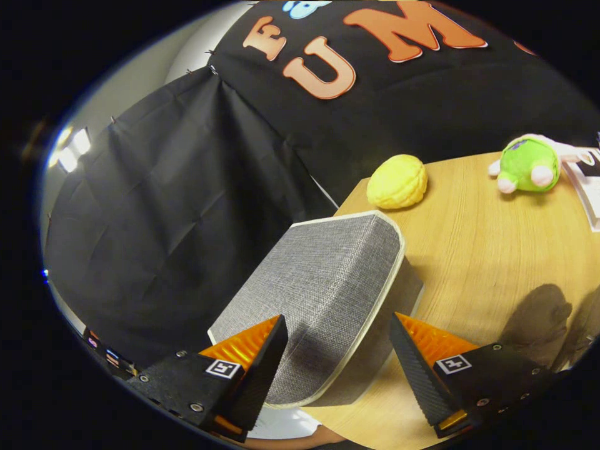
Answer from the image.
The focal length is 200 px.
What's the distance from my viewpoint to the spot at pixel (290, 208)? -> 41.9 inches
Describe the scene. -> A two-jawed gripper with orange and black fingers reaches toward a grey fabric-covered box at the edge of a wooden table. A yellow bumpy toy and a green-and-pink plush toy are also on the table. Black fabric hangs behind, with large orange letters on it.
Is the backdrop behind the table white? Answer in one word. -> No
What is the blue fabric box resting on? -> The fabric box is grey, not blue, and it rests on the wooden table.
